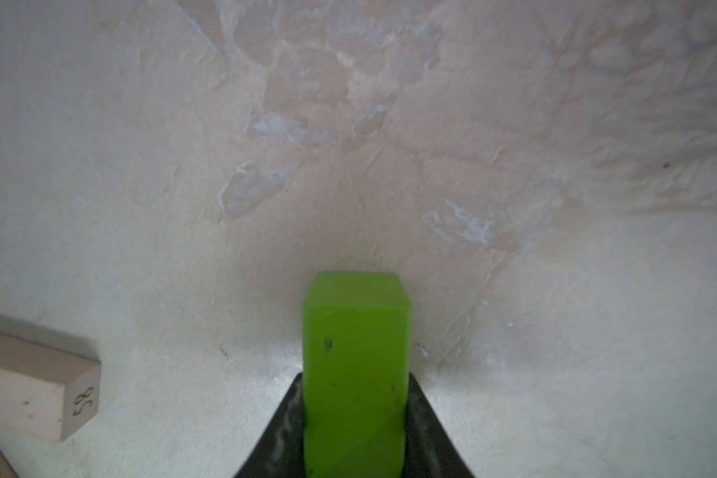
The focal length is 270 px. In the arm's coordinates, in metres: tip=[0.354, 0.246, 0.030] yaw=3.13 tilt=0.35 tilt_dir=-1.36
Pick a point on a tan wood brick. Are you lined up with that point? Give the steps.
Tan wood brick: pixel (31, 384)
Spot straight below the gripper: (352, 392)
Gap right in the picture ≈ -0.118 m
Gap up in the picture ≈ -0.001 m
Picture right, in the arm's axes = (cos(yaw), sin(yaw)) = (cos(3.13), sin(3.13)) = (-1.000, 0.012)
Picture up, in the arm's axes = (-sin(yaw), cos(yaw)) = (-0.012, -1.000)
Move = gap right × picture right + gap up × picture up = -0.118 × (-1.000, 0.012) + (-0.001) × (-0.012, -1.000) = (0.118, 0.000) m
New position = tip + move = (0.354, 0.246) + (0.118, 0.000) = (0.472, 0.246) m
Length of the move = √(0.118² + 0.000²) = 0.118 m
Lined up (within 0.02 m)? 0.118 ≥ 0.02, so no
